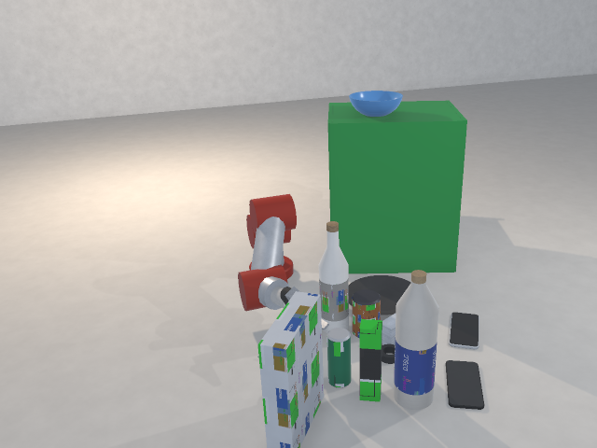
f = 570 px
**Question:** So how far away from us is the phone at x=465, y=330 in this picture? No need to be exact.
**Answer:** Roughly 145cm from the viewpoint.

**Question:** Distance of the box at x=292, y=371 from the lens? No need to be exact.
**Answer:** The depth is 104cm.

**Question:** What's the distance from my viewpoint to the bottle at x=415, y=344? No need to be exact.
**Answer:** About 114cm.

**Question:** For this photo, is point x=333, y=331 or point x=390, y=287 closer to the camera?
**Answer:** That's point x=333, y=331.

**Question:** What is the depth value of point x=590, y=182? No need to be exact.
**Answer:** It's about 244cm away.

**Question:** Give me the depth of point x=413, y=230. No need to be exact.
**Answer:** 171cm from the camera.

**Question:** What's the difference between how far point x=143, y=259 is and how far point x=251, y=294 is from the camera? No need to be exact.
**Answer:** Depth difference is 48cm.

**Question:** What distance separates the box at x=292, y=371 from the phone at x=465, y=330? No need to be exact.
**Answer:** I get 61cm.

